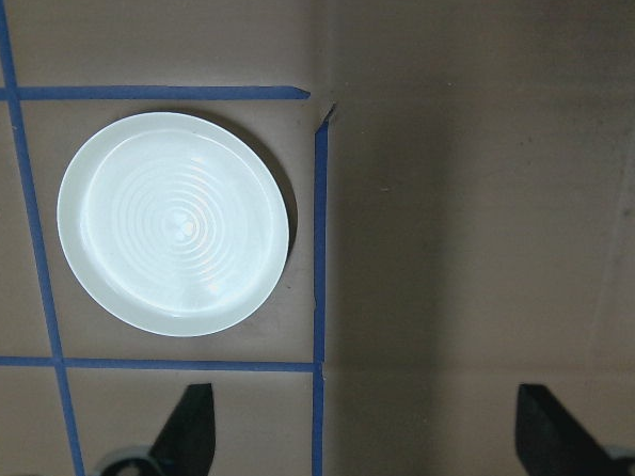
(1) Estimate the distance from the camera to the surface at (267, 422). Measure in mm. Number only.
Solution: 459
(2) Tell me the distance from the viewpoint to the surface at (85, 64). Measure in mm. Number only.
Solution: 369
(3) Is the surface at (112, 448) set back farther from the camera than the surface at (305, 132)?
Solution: Yep.
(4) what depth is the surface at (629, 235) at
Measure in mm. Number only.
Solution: 392
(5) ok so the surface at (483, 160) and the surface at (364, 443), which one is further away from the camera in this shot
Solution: surface at (364, 443)
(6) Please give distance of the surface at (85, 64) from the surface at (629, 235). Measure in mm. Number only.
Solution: 440
